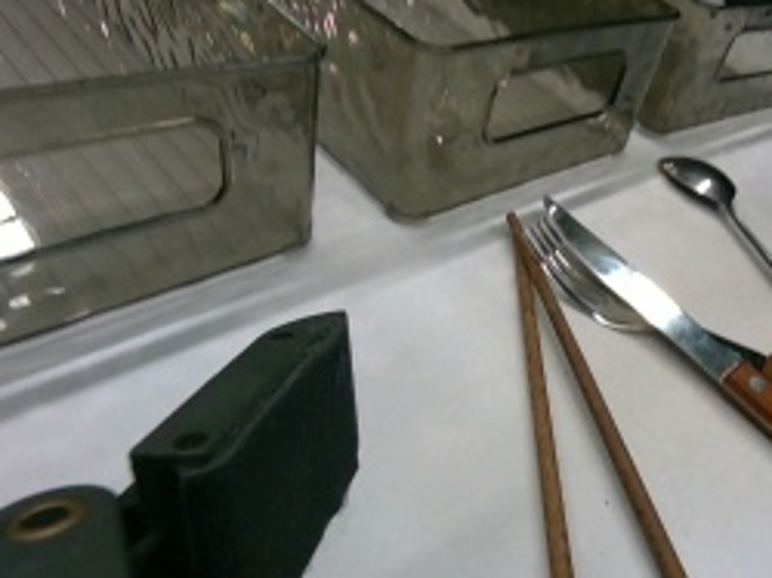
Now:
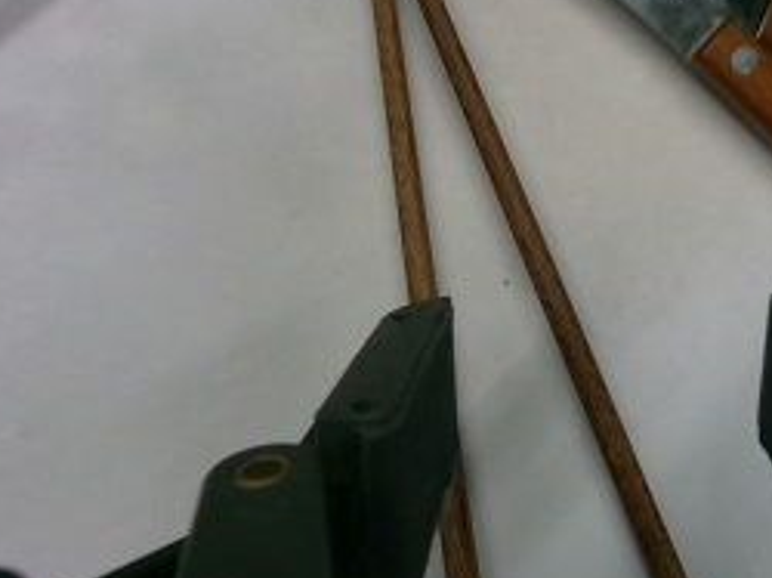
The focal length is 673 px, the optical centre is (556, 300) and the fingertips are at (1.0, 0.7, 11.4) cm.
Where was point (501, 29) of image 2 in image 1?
[598, 353]
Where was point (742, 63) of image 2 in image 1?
[756, 384]
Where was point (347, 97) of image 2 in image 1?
[503, 371]
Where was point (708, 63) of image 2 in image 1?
[734, 383]
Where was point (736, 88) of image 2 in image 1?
[752, 399]
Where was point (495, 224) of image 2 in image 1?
[600, 461]
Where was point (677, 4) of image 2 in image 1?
[711, 351]
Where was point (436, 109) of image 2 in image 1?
[562, 388]
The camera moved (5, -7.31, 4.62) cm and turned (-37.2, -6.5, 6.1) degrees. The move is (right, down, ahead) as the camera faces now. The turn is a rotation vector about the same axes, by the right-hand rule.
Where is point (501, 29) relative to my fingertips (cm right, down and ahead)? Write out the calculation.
In image 1: (598, 353)
Lens distortion: small
Corrected for the turn = (598, 353) rotated by (37.2, 6.5, -6.1) degrees = (673, -146)
Parallax in y = -146 − 29 = -175 px
Pixels from centre = -146 − 300 = -446 px
Depth = (focal length × move down − pixels from centre × move ahead) / parallax = (673 × (-7.31) − (-446) × 4.62) / (-175) = (-4919.63 − (-2060.52)) / (-175) = -2859.11 / (-175) = 16.3 cm
Right of the camera = (x − centre x) × depth / focal length = (501 − 556) × 16.3 / 673 = -1.3 cm
Down from the camera = (y − centre y) × depth / focal length = (29 − 300) × 16.3 / 673 = -6.6 cm
Offset = (right, down, depth) − fingertips = (-1.3, -6.6, 16.3) − (1.0, 0.7, 11.4) = (-2.3, -7.3, 4.9) cm
Between the fingers? no
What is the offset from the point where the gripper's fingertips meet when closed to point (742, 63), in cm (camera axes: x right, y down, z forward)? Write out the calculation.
In image 1: (756, 384)
Lens distortion: small
Corrected for the turn = (756, 384) rotated by (37.2, 6.5, -6.1) degrees = (868, -131)
Parallax in y = -131 − 63 = -194 px
Pixels from centre = -131 − 300 = -431 px
Depth = (focal length × move down − pixels from centre × move ahead) / parallax = (673 × (-7.31) − (-431) × 4.62) / (-194) = (-4919.63 − (-1991.22)) / (-194) = -2928.41 / (-194) = 15.1 cm
Right of the camera = (x − centre x) × depth / focal length = (742 − 556) × 15.1 / 673 = 4.2 cm
Down from the camera = (y − centre y) × depth / focal length = (63 − 300) × 15.1 / 673 = -5.3 cm
Offset = (right, down, depth) − fingertips = (4.2, -5.3, 15.1) − (1.0, 0.7, 11.4) = (3.2, -6.0, 3.7) cm
Between the fingers? no
